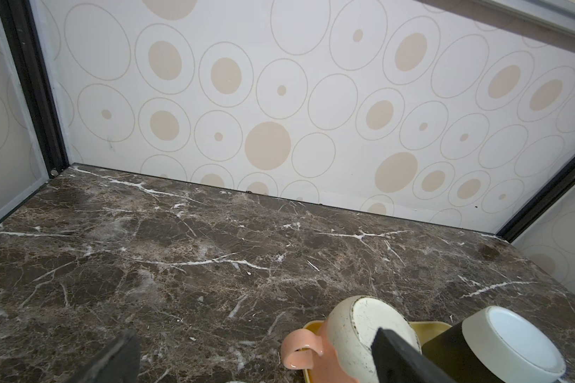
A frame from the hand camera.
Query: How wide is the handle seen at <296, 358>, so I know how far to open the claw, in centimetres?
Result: 4.3 cm
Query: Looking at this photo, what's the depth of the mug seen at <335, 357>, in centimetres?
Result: 21.9 cm
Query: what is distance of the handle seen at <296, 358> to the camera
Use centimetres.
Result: 25.0 cm
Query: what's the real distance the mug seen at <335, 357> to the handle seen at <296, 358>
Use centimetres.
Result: 4.8 cm
